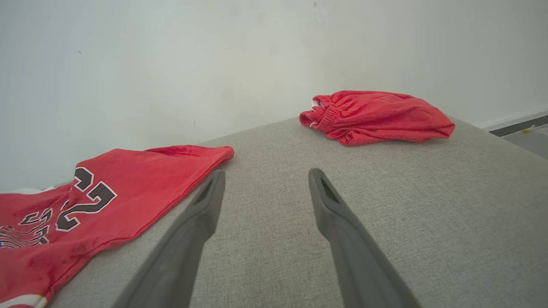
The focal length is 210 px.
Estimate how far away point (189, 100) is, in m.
0.563
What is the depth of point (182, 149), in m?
0.358
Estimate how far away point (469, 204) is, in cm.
18.7
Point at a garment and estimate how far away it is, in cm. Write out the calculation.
Position in the image: (360, 116)
Edges: (299, 118), (448, 118)
Span in the image = 448 - 299 = 149 px
Physical span ~ 21.6 cm
Depth = focal length * physical span / span in the image = 210 * 21.6 / 149 = 30.4 cm
